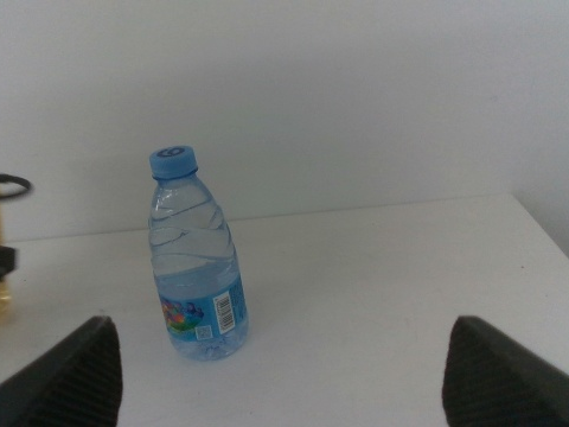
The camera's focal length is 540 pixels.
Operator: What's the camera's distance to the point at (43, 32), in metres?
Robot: 0.575 m.
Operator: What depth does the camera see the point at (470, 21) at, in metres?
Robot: 0.554 m.
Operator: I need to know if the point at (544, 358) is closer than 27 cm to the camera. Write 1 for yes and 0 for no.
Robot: 0
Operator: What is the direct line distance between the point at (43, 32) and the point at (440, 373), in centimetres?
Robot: 52.0 cm.
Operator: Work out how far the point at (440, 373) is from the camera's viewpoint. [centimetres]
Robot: 38.2 cm.
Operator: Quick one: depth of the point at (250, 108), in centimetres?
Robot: 60.3 cm.
